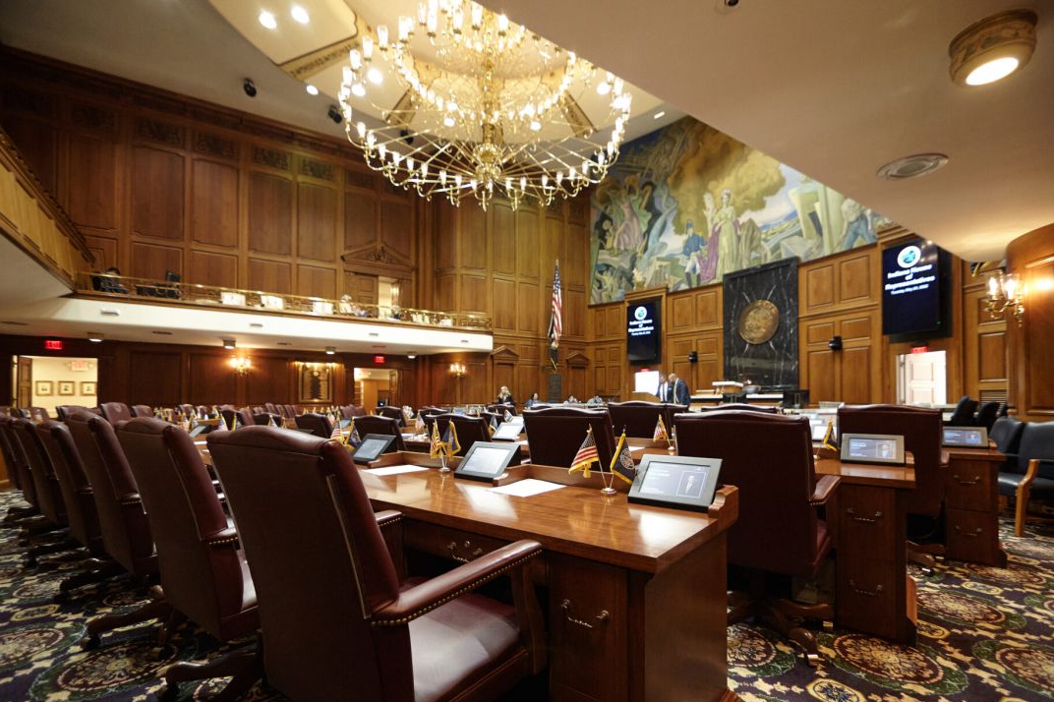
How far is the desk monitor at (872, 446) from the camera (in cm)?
272.7
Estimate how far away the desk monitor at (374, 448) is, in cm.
278.9
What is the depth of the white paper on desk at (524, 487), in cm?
202.9
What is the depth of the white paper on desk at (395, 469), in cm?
257.6
